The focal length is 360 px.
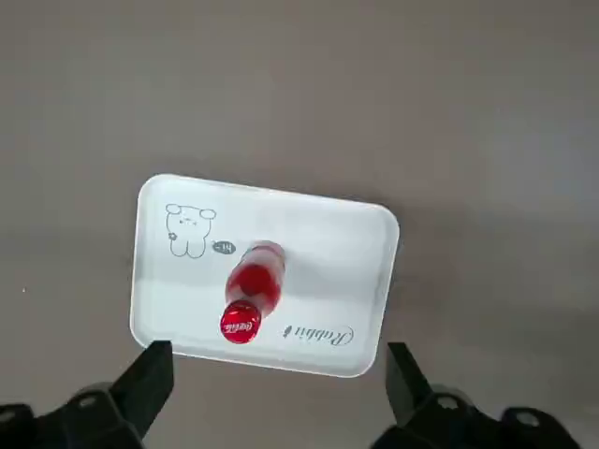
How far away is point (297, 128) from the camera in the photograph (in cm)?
41.8

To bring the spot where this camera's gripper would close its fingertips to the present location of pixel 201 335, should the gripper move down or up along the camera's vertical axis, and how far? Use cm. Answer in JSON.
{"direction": "down", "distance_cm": 8.3}

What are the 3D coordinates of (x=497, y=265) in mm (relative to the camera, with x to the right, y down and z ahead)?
(242, 44, 445)

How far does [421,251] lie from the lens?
44.2 centimetres

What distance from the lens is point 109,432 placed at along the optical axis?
7.8 cm

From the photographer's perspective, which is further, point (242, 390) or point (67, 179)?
point (242, 390)

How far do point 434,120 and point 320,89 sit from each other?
13.6cm

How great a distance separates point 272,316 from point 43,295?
29.0 centimetres

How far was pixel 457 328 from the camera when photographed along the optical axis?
458 millimetres

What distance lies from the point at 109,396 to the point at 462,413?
9.5 cm

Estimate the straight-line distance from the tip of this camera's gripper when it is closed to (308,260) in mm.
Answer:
286

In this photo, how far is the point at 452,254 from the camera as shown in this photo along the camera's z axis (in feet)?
1.452

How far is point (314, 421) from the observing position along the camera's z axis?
0.479 meters

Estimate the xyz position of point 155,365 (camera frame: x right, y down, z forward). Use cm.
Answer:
(-5.0, 4.7, 12.5)

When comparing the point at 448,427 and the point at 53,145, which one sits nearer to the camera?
the point at 448,427

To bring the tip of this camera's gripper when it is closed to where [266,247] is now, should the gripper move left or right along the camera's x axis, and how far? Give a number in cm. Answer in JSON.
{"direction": "left", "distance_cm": 3.2}

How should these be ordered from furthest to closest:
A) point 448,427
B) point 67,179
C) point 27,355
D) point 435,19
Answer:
point 27,355 > point 67,179 > point 435,19 > point 448,427

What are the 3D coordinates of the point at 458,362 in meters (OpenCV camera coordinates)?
(0.203, 0.171, 0.465)

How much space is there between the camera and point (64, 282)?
0.449 metres

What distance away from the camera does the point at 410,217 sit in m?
0.435

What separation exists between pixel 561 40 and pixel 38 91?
1.946 feet

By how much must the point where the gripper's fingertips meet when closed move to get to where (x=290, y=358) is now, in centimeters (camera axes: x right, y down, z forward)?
(-0.5, 11.4, 30.6)

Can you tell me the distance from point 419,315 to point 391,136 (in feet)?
0.734

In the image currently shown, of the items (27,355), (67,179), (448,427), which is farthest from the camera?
(27,355)

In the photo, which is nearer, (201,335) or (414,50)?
(414,50)

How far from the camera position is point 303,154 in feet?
1.388

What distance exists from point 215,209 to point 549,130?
0.401 m
